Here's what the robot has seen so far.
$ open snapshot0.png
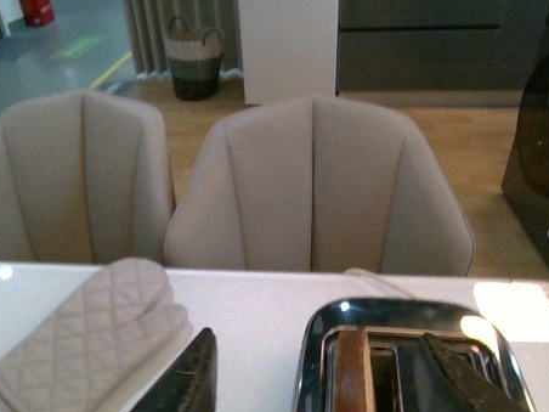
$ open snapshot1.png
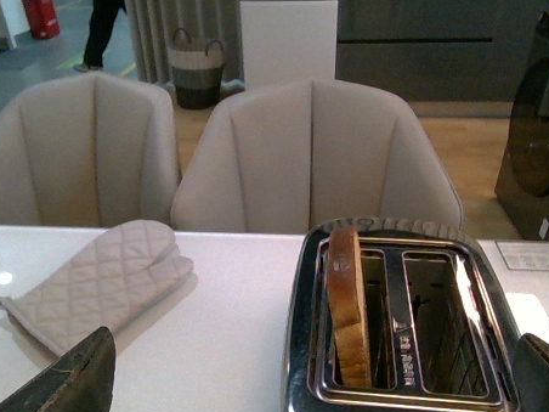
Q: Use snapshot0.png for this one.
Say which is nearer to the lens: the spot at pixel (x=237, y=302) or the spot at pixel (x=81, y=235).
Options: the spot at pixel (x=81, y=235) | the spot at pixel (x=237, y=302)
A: the spot at pixel (x=237, y=302)
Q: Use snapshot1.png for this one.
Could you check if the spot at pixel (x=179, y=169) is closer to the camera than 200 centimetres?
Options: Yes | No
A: Yes
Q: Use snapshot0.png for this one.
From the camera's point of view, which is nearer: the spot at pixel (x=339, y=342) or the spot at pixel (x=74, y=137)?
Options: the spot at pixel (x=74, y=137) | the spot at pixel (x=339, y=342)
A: the spot at pixel (x=339, y=342)
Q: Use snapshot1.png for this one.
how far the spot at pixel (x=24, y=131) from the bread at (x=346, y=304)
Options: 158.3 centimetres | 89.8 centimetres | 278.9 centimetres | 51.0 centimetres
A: 89.8 centimetres
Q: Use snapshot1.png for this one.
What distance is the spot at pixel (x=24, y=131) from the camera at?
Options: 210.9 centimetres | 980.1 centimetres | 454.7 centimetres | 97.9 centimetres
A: 97.9 centimetres
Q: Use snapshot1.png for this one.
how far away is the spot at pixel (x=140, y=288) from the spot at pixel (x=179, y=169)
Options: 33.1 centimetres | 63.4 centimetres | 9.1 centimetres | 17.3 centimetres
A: 33.1 centimetres
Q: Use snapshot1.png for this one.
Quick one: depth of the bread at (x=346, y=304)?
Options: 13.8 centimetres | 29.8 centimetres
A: 29.8 centimetres
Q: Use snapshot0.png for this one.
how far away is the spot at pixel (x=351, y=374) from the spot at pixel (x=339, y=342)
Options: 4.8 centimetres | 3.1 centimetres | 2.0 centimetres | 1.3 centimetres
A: 3.1 centimetres
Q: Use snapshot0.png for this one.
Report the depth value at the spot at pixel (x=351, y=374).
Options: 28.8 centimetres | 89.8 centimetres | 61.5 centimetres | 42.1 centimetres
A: 28.8 centimetres
